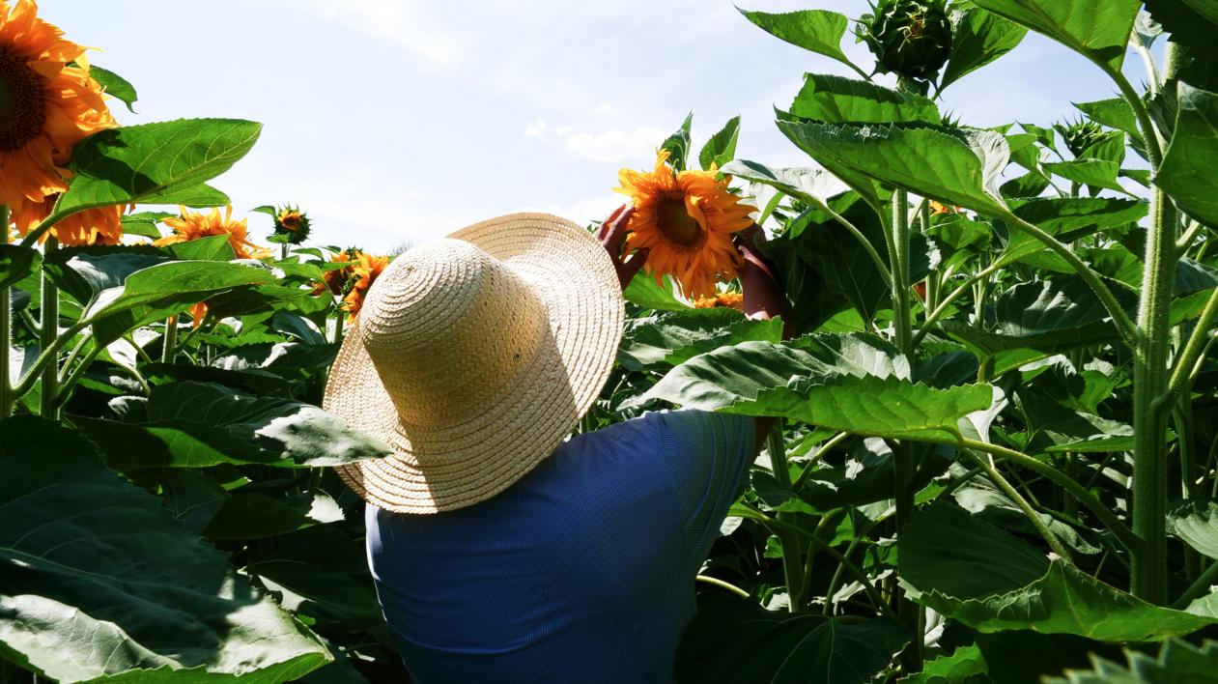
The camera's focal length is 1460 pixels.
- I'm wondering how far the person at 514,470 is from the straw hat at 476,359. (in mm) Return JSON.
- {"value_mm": 137}
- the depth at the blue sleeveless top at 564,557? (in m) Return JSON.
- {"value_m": 1.610}
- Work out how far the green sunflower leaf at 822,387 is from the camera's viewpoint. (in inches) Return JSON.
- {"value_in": 50.3}
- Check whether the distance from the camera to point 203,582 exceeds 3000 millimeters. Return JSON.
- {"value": false}
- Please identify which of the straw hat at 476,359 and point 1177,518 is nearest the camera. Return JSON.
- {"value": "point 1177,518"}
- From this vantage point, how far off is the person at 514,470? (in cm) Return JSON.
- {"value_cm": 163.1}
